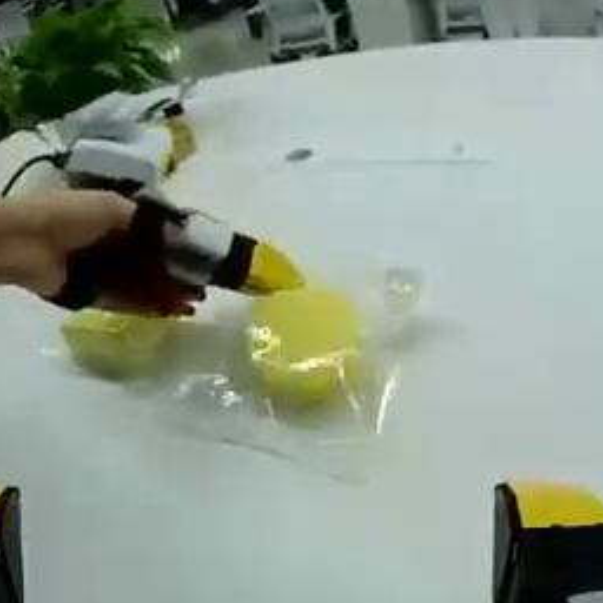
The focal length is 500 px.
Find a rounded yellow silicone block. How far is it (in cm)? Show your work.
Position in the image: (307, 335)
Edges: (251, 356), (363, 337)
Span in the image = sqrt((363 - 251)^2 + (356 - 337)^2) = 114 px
True span ≈ 7.2 cm
Distance from the camera = focal length * true span / span in the image = 500 * 7.2 / 114 = 31.6 cm
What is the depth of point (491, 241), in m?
0.381
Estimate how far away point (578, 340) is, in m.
0.271
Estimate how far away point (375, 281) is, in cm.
38.8
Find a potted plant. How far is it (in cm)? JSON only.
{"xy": [102, 48], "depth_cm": 78.9}
